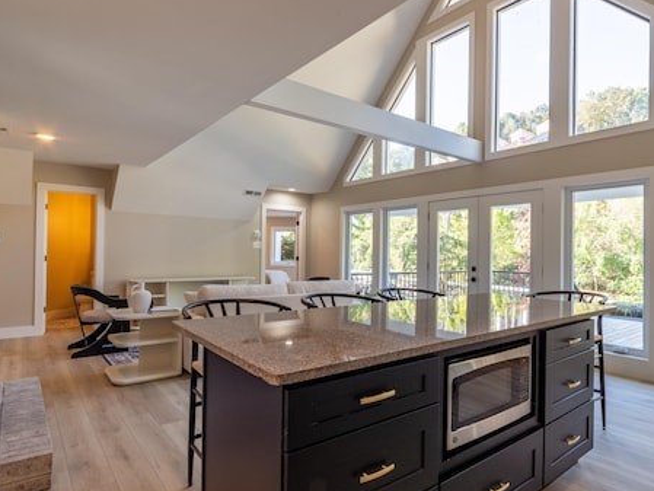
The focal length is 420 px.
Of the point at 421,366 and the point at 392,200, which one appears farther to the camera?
the point at 392,200

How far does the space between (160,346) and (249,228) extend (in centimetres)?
396

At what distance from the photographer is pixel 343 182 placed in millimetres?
7677

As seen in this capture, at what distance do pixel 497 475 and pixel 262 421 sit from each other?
1082 mm

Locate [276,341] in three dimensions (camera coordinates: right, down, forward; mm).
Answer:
(-160, 317, 1399)

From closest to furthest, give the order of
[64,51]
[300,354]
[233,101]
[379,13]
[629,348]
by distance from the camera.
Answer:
[300,354] < [379,13] < [64,51] < [233,101] < [629,348]

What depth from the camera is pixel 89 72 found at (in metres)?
2.87

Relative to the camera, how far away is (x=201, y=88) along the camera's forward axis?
3.02 m

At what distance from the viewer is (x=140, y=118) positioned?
3.84 meters

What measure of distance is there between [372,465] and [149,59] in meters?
2.55

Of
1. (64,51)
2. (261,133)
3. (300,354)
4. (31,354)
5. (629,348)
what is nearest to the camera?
(300,354)

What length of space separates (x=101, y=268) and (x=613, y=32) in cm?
722

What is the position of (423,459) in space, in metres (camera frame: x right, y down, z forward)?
(0.32, 0.70, 1.35)

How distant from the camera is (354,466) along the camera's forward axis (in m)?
1.18

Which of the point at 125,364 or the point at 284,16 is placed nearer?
the point at 284,16

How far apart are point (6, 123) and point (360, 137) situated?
15.6 ft

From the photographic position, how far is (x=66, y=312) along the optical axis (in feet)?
25.8

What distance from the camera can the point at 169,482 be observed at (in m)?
2.20

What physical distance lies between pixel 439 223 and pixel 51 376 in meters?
4.68

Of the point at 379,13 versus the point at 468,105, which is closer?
the point at 379,13

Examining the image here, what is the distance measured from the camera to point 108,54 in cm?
260

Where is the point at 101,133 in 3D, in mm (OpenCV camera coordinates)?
(-2210, -1114, 4416)

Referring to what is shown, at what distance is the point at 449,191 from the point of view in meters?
5.63
